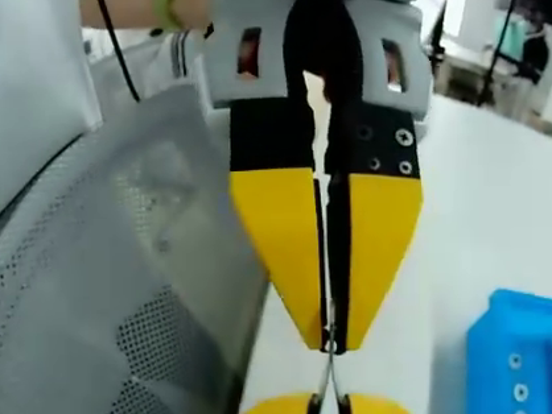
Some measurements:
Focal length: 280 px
[request] Guess how far the surface at x=519, y=152 is from the lens. Round it. Tell me briefly.
[reply] Roughly 40 centimetres from the viewpoint.
[request] I'd like the distance from the camera to the surface at x=427, y=355. Round it. Tell me briefly.
[reply] Looks like 16 centimetres.
[request] What's the camera's distance to the surface at x=510, y=338? Round it. Tell me briefly.
[reply] About 15 centimetres.
